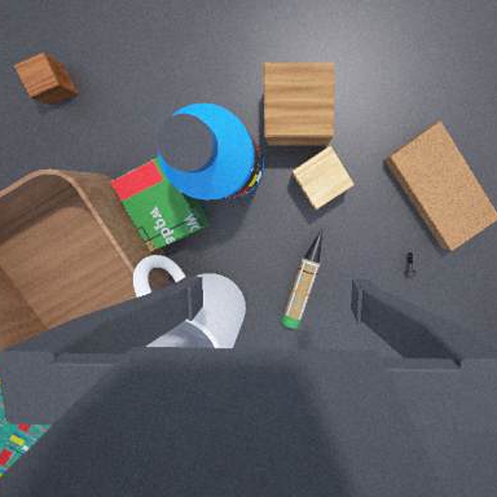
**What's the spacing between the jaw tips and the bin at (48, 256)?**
27.9 cm

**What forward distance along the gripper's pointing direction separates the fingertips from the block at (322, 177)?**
12.8 cm

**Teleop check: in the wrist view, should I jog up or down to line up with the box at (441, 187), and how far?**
up: 5.2 cm

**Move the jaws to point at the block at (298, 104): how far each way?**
right: 1.1 cm and up: 11.5 cm

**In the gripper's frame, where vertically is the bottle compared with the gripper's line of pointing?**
up: 7.2 cm

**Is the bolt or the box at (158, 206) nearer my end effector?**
the box

